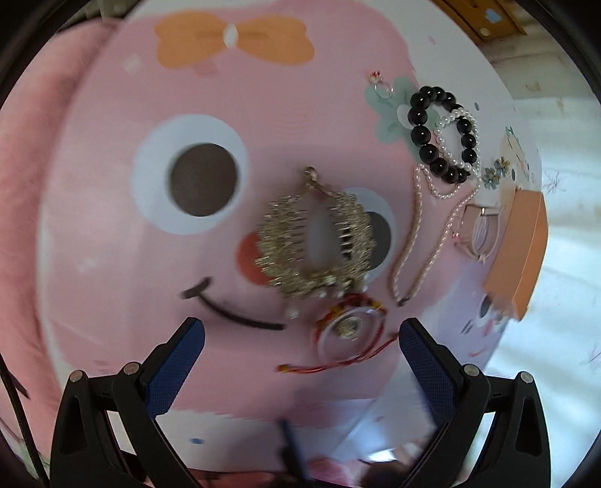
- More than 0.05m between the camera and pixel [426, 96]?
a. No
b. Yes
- b.
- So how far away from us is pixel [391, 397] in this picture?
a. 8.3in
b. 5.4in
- a.
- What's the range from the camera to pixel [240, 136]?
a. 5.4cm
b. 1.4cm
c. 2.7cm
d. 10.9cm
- d.
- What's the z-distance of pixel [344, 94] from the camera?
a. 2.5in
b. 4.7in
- b.
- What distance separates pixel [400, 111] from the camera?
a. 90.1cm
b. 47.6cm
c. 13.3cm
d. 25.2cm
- c.
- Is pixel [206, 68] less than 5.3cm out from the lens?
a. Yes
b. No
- b.
